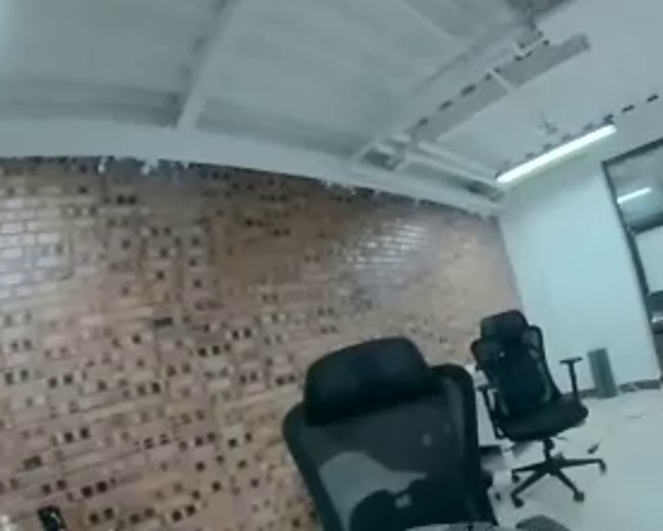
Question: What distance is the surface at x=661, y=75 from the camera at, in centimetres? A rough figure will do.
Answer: The depth is 352 centimetres.

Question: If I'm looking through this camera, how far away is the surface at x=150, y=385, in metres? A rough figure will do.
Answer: 2.62 metres, roughly.

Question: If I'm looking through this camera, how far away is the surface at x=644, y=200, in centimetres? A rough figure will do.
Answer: The camera is 461 centimetres from the surface at x=644, y=200.

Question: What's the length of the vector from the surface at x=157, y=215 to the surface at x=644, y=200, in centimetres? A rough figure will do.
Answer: Just about 659 centimetres.

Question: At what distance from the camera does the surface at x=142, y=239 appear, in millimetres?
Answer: Its depth is about 2999 millimetres.

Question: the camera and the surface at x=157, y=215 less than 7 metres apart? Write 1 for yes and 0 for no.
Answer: 1

